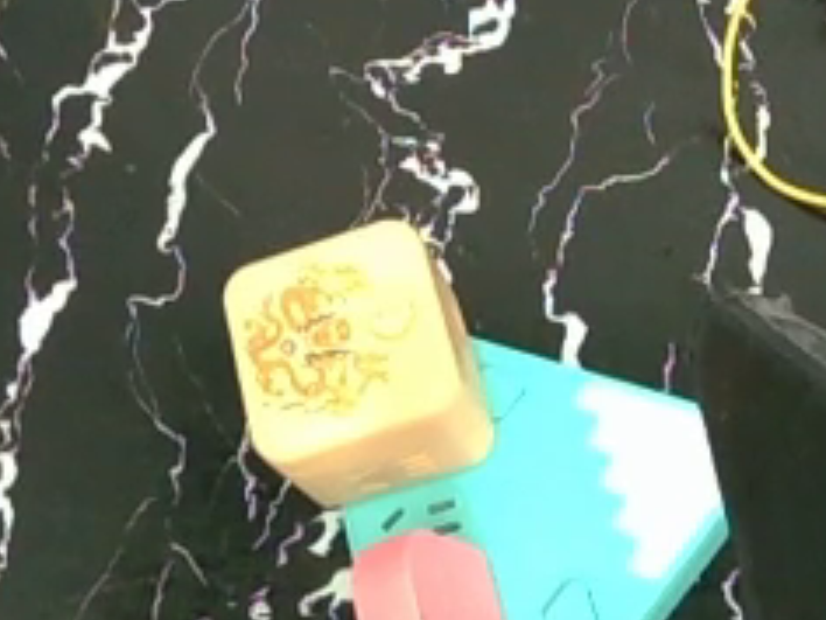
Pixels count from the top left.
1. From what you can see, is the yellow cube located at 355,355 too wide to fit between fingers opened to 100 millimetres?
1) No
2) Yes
1
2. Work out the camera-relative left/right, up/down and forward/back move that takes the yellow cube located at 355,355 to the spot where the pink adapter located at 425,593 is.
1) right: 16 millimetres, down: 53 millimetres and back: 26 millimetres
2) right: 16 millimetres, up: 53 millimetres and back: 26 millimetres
1
